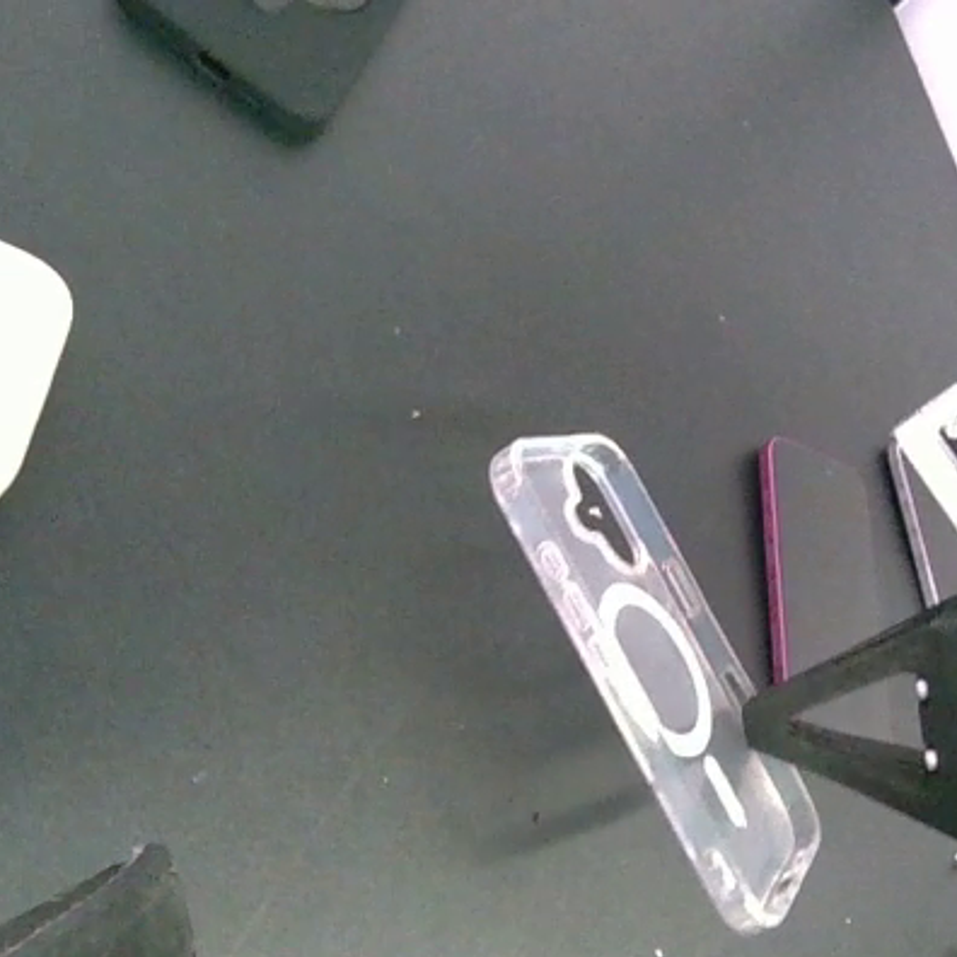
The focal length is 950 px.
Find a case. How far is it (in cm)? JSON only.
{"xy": [612, 569], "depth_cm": 30.4}
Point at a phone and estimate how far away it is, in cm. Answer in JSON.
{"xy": [288, 59], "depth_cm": 32.1}
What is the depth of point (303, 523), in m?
0.285
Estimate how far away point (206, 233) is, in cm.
29.3
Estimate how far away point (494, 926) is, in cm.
28.6
